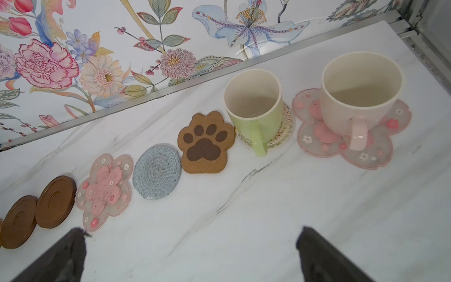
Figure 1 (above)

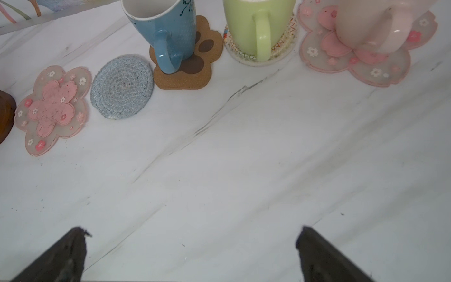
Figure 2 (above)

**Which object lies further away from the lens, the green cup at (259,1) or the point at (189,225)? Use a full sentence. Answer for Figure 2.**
Of the green cup at (259,1) and the point at (189,225), the more remote from the camera is the point at (189,225).

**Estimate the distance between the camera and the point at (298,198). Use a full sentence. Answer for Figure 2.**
The point at (298,198) has a depth from the camera of 26.7cm.

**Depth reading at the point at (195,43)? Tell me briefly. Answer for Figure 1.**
From the lens, the point at (195,43) is about 46.0cm away.

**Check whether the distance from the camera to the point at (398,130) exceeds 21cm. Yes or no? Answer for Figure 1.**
Yes

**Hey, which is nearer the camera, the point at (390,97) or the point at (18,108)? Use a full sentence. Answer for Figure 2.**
Comparing the point at (390,97) and the point at (18,108), the smaller distance from the camera belongs to the point at (390,97).

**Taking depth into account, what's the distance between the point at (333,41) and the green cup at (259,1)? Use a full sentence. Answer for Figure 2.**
In the real scene, the point at (333,41) and the green cup at (259,1) are separated by 14.8cm, point to point.

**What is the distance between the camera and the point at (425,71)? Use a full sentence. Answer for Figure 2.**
The image puts the point at (425,71) at a depth of 28.7cm.

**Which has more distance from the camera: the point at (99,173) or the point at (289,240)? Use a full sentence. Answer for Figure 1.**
Depth comparison of the point at (289,240) and the point at (99,173): the farther is the point at (99,173).

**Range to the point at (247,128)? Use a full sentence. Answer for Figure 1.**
Looking through the camera, the point at (247,128) is about 31.9cm away.

